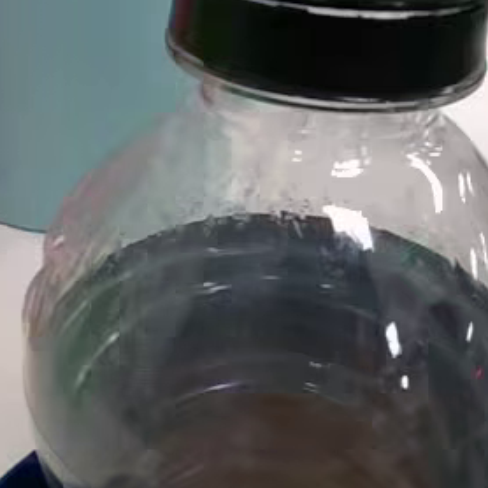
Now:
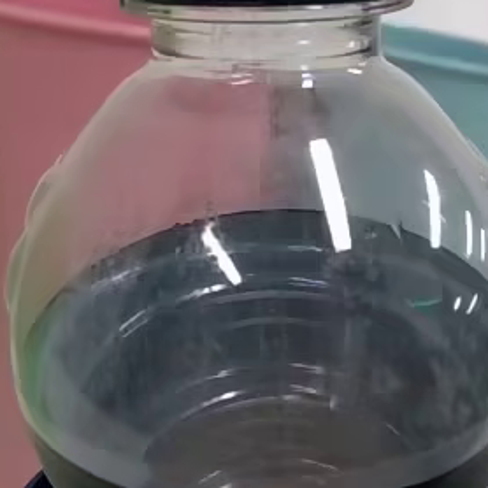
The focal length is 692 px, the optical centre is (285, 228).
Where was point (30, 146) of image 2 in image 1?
out of view
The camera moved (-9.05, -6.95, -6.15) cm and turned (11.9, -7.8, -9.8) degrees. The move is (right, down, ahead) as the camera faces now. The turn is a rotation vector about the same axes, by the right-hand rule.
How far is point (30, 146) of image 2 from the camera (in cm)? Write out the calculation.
Same point in image 1: out of view, so can't triangulate
Depth by eye ~ 24.9 cm
